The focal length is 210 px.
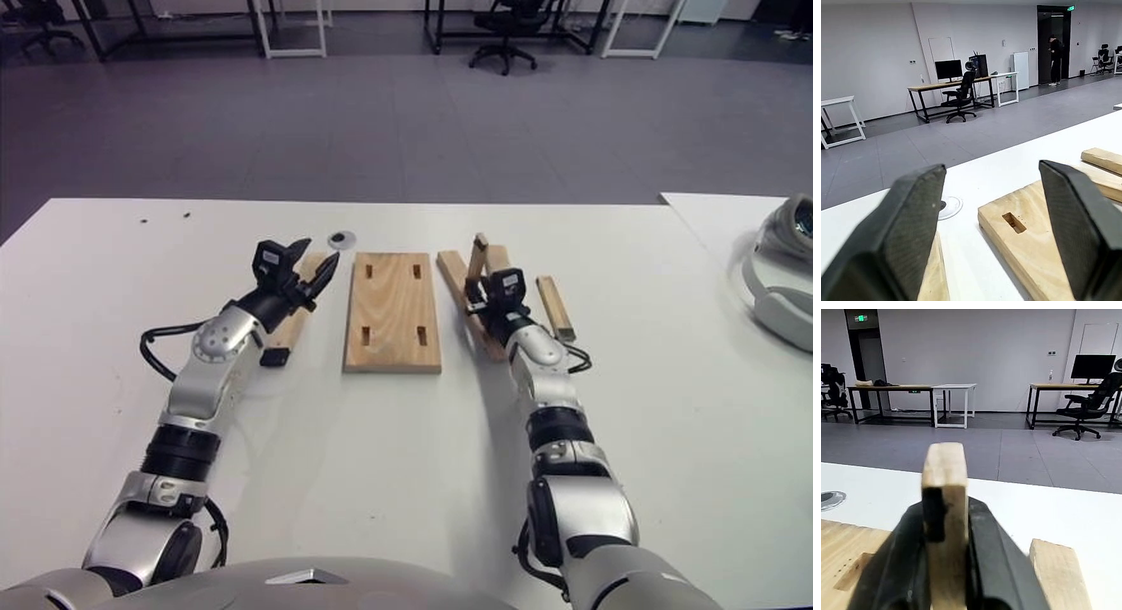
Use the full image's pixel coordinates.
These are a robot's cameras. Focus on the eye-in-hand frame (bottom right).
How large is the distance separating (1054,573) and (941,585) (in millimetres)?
123

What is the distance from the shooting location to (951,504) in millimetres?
60

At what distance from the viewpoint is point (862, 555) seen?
169 millimetres

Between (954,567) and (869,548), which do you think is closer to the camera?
(954,567)

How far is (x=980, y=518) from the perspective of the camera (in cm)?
7.2

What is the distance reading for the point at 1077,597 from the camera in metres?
0.14

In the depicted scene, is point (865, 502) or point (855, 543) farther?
point (865, 502)

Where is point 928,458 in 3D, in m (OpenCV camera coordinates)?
(-0.015, 0.000, 0.076)

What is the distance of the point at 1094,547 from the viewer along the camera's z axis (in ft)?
0.71

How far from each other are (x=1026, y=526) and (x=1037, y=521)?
0.054 feet

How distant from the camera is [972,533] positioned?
6.5 centimetres

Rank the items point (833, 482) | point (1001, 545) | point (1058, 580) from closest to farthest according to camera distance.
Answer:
point (1001, 545)
point (1058, 580)
point (833, 482)

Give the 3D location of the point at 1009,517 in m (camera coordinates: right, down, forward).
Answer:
(0.045, 0.070, 0.257)

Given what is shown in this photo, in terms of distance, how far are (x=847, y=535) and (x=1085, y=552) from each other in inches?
8.98

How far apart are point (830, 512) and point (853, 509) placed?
0.03m

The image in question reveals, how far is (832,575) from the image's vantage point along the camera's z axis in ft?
0.50

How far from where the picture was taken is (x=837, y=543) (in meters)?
0.18

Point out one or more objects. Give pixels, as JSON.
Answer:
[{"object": "short wooden bar", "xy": [944, 478]}]
